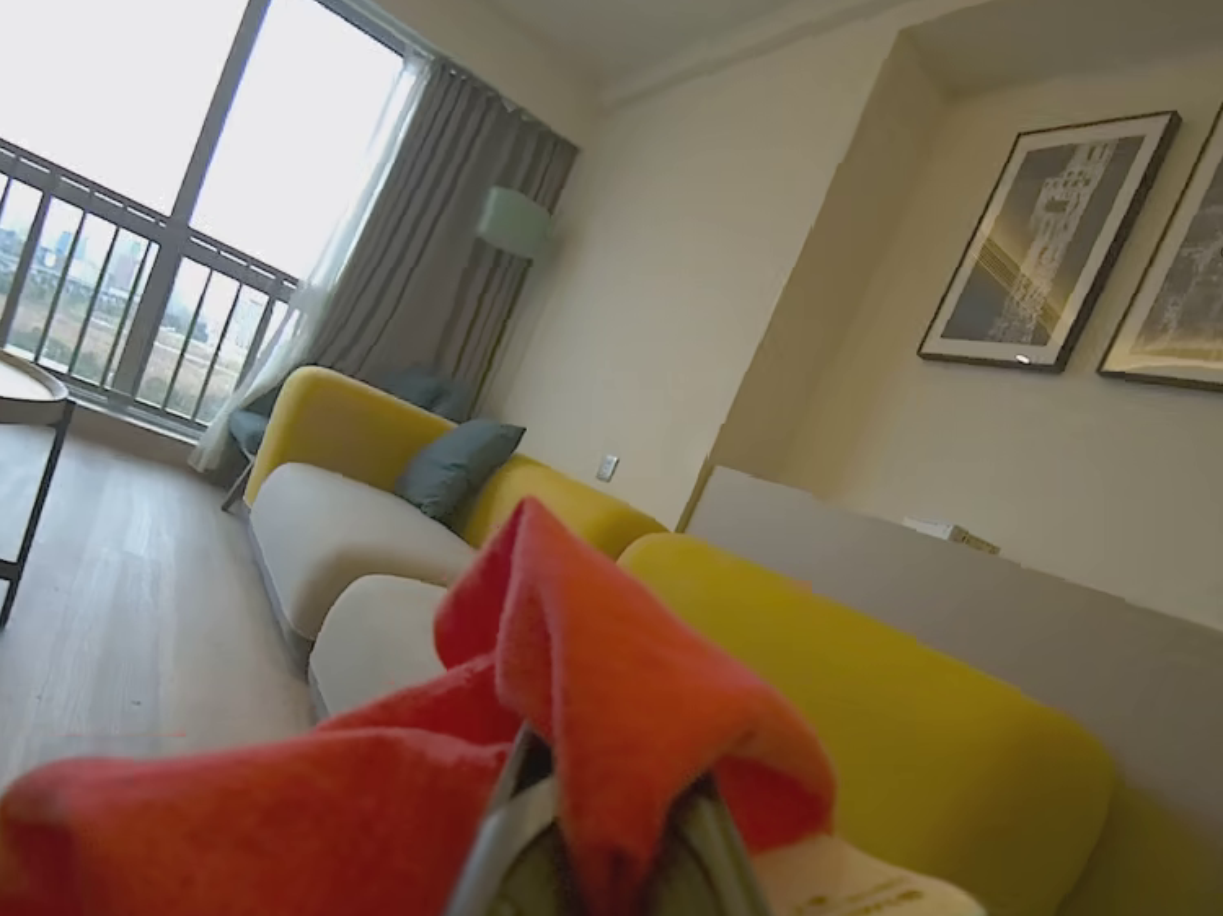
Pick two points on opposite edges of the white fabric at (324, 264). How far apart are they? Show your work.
Real size ≈ 178.0 cm
Endpoints: (215, 465), (420, 90)
Apparent size = √((420 - 215)² + (465 - 90)²) = 427 px
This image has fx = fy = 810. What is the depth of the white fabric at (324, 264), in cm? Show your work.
Depth = focal length · real size / apparent size = 810 · 178.0 / 427 = 337.7 cm
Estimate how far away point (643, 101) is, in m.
3.361
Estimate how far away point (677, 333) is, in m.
2.640
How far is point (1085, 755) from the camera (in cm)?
99.8
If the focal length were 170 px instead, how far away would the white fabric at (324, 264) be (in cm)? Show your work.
Depth = focal length · real size / apparent size = 170 · 178.0 / 427 = 70.9 cm
